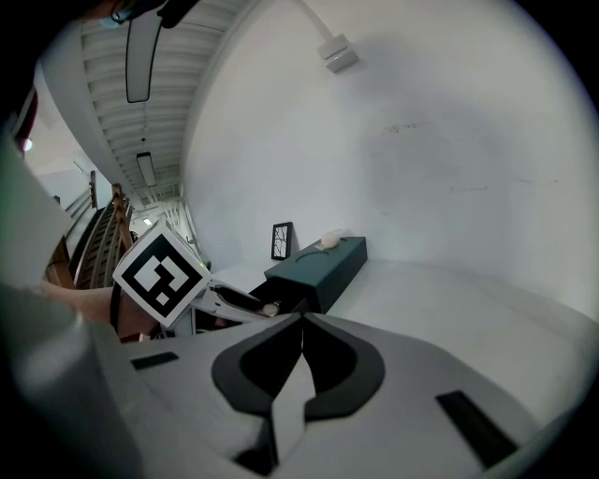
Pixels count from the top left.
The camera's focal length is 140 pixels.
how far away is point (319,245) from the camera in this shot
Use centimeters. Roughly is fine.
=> roughly 38 cm
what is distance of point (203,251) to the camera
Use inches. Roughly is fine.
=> roughly 88 in
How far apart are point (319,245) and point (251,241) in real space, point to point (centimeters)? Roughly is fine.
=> roughly 55 cm
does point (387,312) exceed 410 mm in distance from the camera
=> no
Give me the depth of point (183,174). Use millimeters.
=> roughly 1771 mm
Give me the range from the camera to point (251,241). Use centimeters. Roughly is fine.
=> roughly 81 cm
